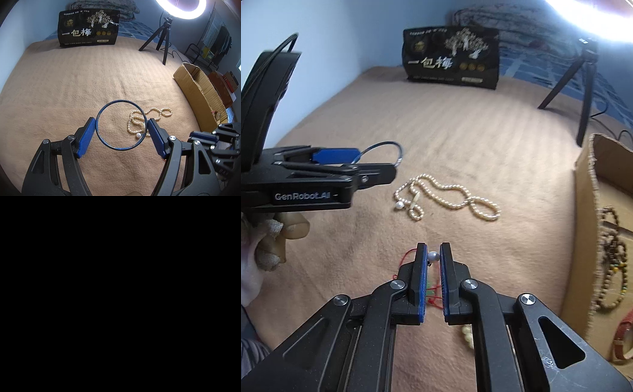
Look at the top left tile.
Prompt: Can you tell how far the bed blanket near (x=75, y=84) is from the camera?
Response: Roughly 0.191 m.

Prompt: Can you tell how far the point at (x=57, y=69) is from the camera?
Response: Roughly 0.206 m.

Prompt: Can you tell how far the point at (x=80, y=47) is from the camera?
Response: Roughly 0.293 m.

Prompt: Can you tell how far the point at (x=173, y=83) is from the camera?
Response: Roughly 0.263 m.

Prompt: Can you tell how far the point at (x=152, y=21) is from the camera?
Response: Roughly 1.149 m.

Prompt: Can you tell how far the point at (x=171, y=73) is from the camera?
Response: Roughly 0.301 m.

